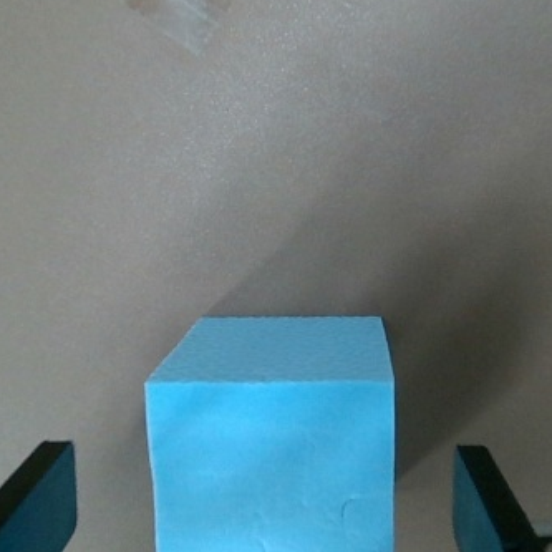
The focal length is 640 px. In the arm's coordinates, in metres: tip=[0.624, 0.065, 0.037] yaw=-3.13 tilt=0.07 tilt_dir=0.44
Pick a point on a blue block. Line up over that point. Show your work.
Blue block: pixel (271, 410)
Where the gripper would land: (266, 457)
Offset right in the picture ≈ 0.003 m
Offset up in the picture ≈ 0.019 m
Picture right, in the arm's axes = (cos(yaw), sin(yaw)) = (cos(-3.13), sin(-3.13)) = (-1.000, -0.012)
Picture up, in the arm's axes = (-sin(yaw), cos(yaw)) = (0.012, -1.000)
Move = offset right · picture right + offset up · picture up = 0.003 · (-1.000, -0.012) + 0.019 · (0.012, -1.000) = (-0.003, -0.019) m
New position = tip + move = (0.624, 0.065) + (-0.003, -0.019) = (0.621, 0.046) m
Length of the move = √((-0.003)² + (-0.019)²) = 0.019 m
Lined up before the move (within 0.02 m)? 0.019 < 0.02, so yes
